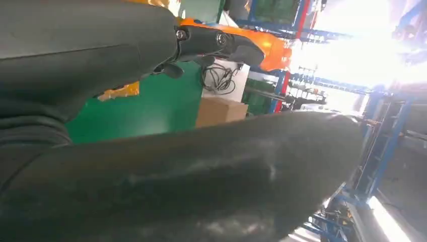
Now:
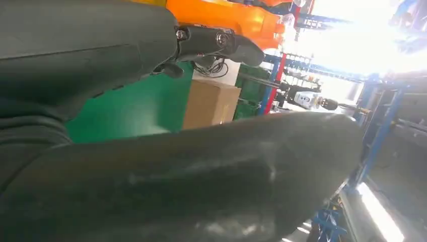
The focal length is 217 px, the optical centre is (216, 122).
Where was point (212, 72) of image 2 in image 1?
[220, 89]
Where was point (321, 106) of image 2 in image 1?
hidden
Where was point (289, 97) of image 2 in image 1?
[294, 109]
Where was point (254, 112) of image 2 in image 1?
hidden
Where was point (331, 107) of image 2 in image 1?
hidden
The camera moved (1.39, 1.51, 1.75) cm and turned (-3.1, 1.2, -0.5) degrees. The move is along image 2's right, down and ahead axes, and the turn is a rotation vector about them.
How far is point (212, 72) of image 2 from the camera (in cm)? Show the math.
Match in image 1: (220, 89)
Lens distortion: small
With the camera's turn undone = (220, 89) rotated by (3.1, -1.2, 0.5) degrees = (216, 77)
Shift in y = 77 − 72 = 5 px, too small to triangulate
Depth ≈ 85.3 cm
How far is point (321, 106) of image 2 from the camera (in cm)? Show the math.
Match in image 1: hidden, so can't triangulate
Depth ≈ 276.3 cm
